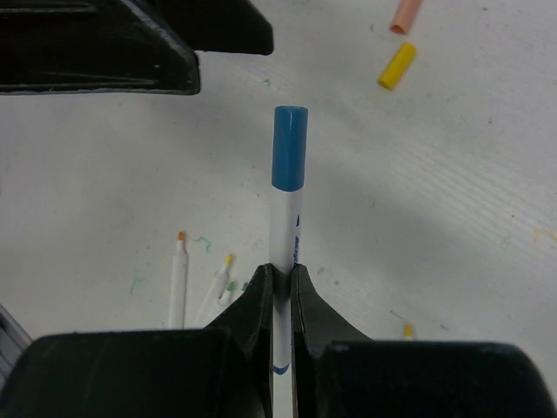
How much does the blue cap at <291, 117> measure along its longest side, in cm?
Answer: About 3.0 centimeters
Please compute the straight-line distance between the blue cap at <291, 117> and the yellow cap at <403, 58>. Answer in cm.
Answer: About 16.1 centimeters
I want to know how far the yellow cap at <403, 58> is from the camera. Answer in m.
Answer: About 0.236 meters
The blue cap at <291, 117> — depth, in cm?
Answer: About 11.9 centimeters
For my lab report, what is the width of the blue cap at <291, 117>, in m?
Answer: About 0.011 meters
